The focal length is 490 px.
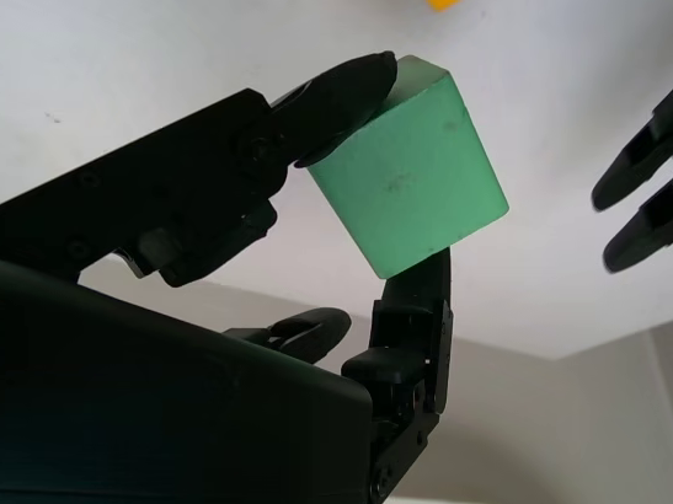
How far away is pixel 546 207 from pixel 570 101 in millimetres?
138

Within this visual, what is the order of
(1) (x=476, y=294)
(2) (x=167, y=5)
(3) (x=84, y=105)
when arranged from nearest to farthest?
(2) (x=167, y=5)
(3) (x=84, y=105)
(1) (x=476, y=294)

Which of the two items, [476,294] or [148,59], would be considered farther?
[476,294]

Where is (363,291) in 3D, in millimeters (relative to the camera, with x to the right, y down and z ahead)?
(38, 57, 684)

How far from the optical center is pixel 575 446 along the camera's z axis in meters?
0.88

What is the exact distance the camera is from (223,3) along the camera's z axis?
0.32 metres

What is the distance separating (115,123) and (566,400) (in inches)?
34.92

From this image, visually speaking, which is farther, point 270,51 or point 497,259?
point 497,259

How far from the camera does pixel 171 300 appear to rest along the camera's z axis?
66.5cm

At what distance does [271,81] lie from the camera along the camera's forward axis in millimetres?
369

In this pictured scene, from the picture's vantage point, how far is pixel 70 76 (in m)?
0.37

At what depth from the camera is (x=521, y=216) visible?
1.645ft

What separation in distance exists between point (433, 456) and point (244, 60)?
684mm

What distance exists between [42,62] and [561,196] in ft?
1.51

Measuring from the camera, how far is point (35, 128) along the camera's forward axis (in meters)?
0.42

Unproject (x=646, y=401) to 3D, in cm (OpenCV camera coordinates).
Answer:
(63.0, 30.4, 97.4)

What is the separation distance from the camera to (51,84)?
1.251 ft
